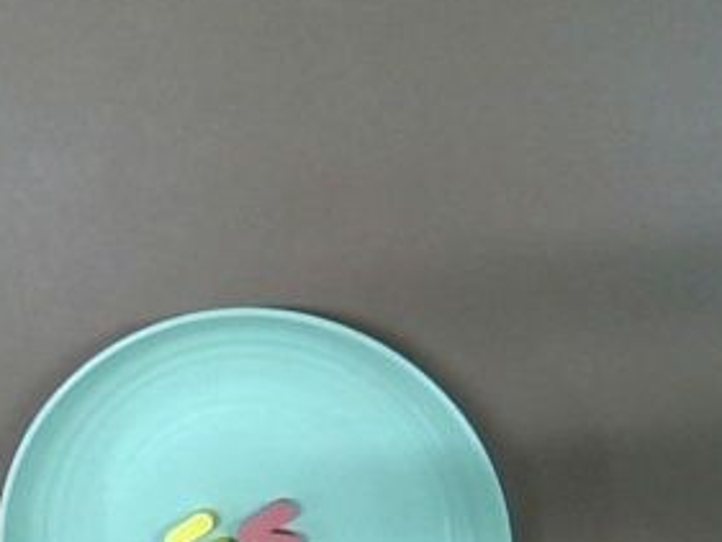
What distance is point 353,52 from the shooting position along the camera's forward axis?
0.398m

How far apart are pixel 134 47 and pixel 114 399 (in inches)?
5.51

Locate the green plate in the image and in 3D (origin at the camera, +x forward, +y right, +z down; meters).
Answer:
[127,407], at (0.390, -0.094, 0.055)

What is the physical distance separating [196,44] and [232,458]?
0.541ft

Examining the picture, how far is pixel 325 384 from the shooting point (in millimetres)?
394

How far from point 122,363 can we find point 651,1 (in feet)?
0.793

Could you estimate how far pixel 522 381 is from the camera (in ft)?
1.333

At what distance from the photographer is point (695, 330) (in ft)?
1.344

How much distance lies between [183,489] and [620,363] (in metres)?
0.179

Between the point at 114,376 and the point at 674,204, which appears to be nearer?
the point at 114,376

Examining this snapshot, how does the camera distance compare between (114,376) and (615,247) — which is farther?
(615,247)

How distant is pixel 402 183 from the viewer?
15.79 inches

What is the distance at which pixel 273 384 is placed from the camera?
15.53 inches

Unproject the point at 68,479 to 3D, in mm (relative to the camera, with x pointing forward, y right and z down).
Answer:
(389, -119, 85)

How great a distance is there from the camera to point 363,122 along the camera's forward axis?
0.400 m

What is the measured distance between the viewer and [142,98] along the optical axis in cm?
39.4

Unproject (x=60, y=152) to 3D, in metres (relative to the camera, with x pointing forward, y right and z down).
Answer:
(0.392, -0.120, -0.048)
